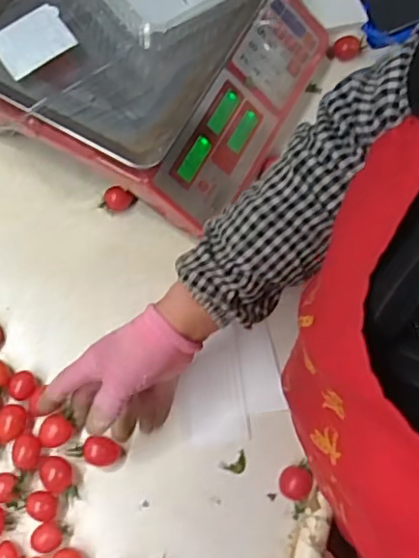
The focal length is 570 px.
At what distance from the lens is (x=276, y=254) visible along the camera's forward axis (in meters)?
0.47

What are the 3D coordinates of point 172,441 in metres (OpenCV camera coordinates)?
(-0.041, 0.165, 0.587)

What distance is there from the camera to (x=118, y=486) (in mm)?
563

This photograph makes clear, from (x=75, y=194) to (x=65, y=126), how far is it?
11.7 centimetres

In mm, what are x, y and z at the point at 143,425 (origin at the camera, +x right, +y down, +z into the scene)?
(-68, 144, 565)

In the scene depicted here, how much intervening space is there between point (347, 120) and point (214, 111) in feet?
0.74

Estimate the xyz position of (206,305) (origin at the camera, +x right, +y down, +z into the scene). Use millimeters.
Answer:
(-6, 21, 472)

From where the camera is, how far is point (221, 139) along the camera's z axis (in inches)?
25.04

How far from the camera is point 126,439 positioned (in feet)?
1.89

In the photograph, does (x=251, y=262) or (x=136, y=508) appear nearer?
(x=251, y=262)

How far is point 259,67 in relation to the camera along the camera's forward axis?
2.167 feet

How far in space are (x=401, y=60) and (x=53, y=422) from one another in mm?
429

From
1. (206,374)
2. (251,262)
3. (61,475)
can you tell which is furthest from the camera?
(206,374)

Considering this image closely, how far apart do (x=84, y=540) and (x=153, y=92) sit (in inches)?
17.84

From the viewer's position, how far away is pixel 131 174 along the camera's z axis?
1.901 feet

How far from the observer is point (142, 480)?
1.867 feet

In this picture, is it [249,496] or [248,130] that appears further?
[248,130]

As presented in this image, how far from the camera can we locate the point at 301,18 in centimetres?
69.8

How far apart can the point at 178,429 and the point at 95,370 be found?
0.13 meters

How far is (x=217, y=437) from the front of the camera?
596mm

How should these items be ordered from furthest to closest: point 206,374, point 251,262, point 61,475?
point 206,374
point 61,475
point 251,262

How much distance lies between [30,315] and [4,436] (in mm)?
131

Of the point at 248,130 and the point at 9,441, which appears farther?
the point at 248,130
